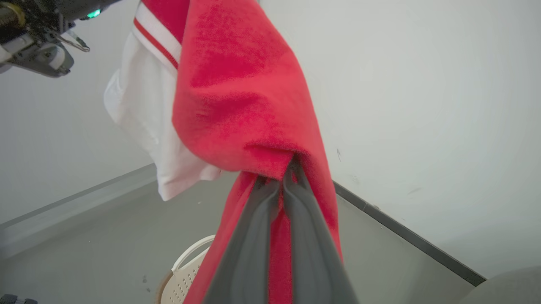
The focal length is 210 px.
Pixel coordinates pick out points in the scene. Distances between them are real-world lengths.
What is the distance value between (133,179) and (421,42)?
3.205 ft

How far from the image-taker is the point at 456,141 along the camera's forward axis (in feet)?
1.488

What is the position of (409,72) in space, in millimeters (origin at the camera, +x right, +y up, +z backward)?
(317, 221, -471)

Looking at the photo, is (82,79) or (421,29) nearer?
(421,29)

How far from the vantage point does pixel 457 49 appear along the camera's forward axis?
39.5 centimetres

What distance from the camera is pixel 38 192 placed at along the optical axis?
0.648 metres

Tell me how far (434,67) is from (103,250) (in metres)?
1.010

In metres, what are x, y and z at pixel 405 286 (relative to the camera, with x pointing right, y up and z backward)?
(0.326, -0.288, -0.496)

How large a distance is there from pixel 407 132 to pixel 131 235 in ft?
2.859

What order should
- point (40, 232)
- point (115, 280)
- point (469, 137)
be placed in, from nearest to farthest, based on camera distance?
1. point (469, 137)
2. point (115, 280)
3. point (40, 232)

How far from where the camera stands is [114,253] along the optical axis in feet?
1.990

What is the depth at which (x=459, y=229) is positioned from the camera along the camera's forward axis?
49.7 centimetres

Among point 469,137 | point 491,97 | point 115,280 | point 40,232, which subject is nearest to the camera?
point 491,97

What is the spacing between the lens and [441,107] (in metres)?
0.452

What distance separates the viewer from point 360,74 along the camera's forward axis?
55.2cm

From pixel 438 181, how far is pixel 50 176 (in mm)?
1143

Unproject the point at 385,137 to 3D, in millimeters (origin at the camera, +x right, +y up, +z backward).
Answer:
(312, 85, -569)

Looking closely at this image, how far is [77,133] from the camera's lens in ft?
2.064

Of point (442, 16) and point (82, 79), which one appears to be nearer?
point (442, 16)

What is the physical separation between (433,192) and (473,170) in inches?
4.08

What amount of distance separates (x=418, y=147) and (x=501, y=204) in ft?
0.672

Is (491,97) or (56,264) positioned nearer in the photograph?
(491,97)

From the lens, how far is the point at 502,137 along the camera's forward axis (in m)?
0.390
